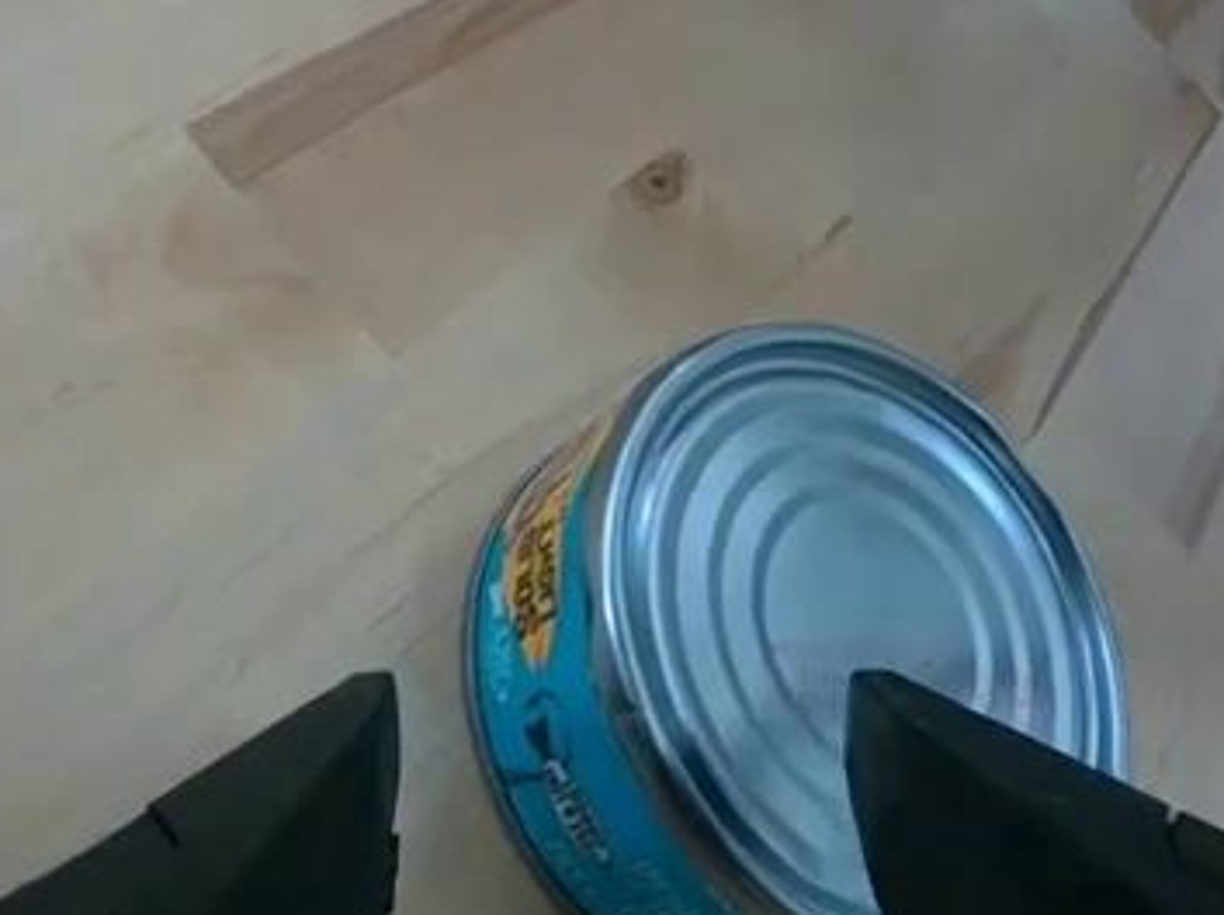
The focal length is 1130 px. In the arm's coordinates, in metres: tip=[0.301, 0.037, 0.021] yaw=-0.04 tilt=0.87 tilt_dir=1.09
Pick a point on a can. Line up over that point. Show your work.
Can: at (802, 715)
Spot straight below the gripper: (603, 725)
Gap right in the image ≈ 0.023 m
Gap up in the image ≈ 0.003 m
Image right, in the arm's axes = (cos(yaw), sin(yaw)) = (cos(-0.04), sin(-0.04)) = (0.999, -0.040)
Image up, in the arm's axes = (-sin(yaw), cos(yaw)) = (0.040, 0.999)
Move = gap right * image right + gap up * image up = 0.023 * (0.999, -0.040) + 0.003 * (0.040, 0.999) = (0.023, 0.002) m
Goal = tip + move = (0.301, 0.037) + (0.023, 0.002) = (0.324, 0.039) m
Length of the move = sqrt(0.023^2 + 0.002^2) = 0.023 m
Lined up before moving (within 0.02 m)? 0.023 >= 0.02, so no
